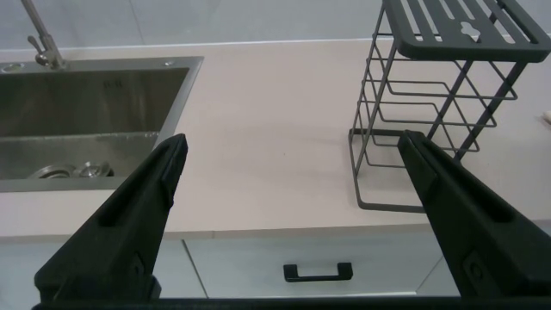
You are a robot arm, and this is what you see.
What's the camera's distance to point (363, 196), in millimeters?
347
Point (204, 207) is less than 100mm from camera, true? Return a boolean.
false
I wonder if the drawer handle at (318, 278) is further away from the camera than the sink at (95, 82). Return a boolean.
false
